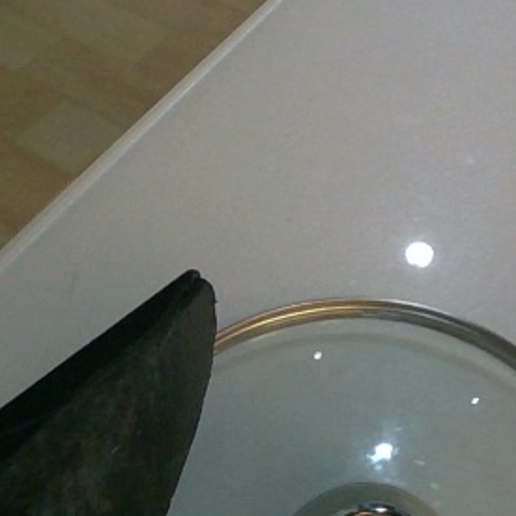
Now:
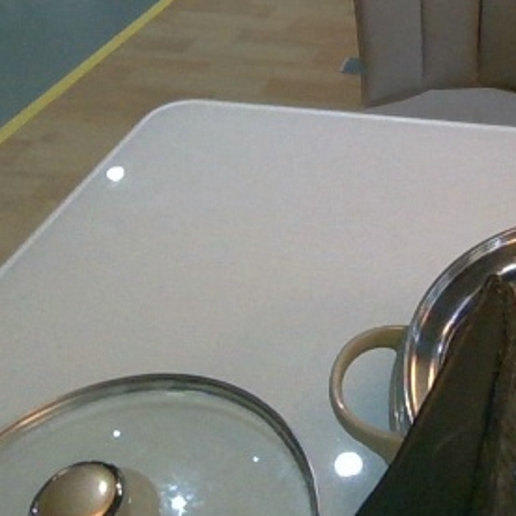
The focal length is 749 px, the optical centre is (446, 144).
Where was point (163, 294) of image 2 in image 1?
[427, 159]
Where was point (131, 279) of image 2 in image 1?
[384, 121]
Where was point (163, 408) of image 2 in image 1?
[431, 353]
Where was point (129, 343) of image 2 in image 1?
[382, 225]
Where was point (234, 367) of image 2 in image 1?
out of view
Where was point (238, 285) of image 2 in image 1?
out of view
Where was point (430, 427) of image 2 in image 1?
on the gripper
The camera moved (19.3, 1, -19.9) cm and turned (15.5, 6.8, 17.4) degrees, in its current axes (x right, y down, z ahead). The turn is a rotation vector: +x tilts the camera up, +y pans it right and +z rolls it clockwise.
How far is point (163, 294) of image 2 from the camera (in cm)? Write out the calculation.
Same point in image 1: (427, 159)
Lens distortion: small
With the camera's turn undone = (427, 159) rotated by (-15.5, -6.8, -17.4) degrees = (373, 386)
Shift in x = 373 − 163 = 210 px
Pixels from centre = 373 − 446 = -73 px
Depth = (focal length × move right − pixels from centre × move ahead) / shift = (749 × 19.3 − (-73) × (-19.9)) / 210 = (14455.7 − 1452.7) / 210 = 13003 / 210 = 61.9 cm
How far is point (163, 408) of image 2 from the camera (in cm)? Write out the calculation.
Same point in image 1: (431, 353)
Lens distortion: small
With the camera's turn undone = (431, 353) rotated by (-15.5, -6.8, -17.4) degrees = (440, 603)
Shift in x = 440 − 163 = 277 px
Pixels from centre = 440 − 446 = -6 px
Depth = (focal length × move right − pixels from centre × move ahead) / shift = (749 × 19.3 − (-6) × (-19.9)) / 277 = (14455.7 − 119.4) / 277 = 14336.3 / 277 = 51.8 cm
